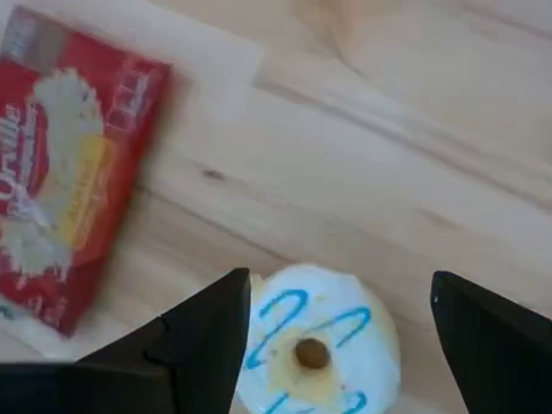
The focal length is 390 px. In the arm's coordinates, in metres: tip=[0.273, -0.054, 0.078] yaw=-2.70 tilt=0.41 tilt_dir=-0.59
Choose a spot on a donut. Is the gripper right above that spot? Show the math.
Donut: pixel (312, 350)
Going straight down, the gripper lands at: (366, 254)
Gap right in the picture ≈ -0.024 m
Gap up in the picture ≈ -0.045 m
Picture right, in the arm's axes = (cos(yaw), sin(yaw)) = (cos(-2.70), sin(-2.70)) = (-0.904, -0.427)
Picture up, in the arm's axes = (-sin(yaw), cos(yaw)) = (0.427, -0.904)
Move = gap right * picture right + gap up * picture up = -0.024 * (-0.904, -0.427) + (-0.045) * (0.427, -0.904) = (0.002, 0.051) m
Goal = tip + move = (0.273, -0.054) + (0.002, 0.051) = (0.275, -0.003) m
Distance to move = sqrt(0.002^2 + 0.051^2) = 0.051 m
Lined up (within 0.02 m)? 0.051 >= 0.02, so no
